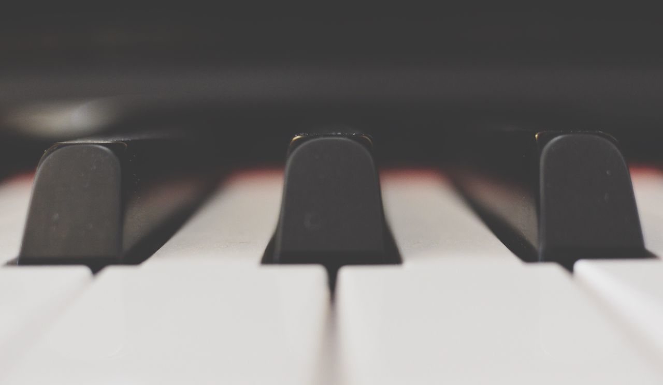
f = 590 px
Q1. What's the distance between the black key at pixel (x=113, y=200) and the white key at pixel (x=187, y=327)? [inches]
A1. 0.8

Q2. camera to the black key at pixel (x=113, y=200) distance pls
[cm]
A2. 6.4

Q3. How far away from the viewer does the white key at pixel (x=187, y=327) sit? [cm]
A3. 5.0

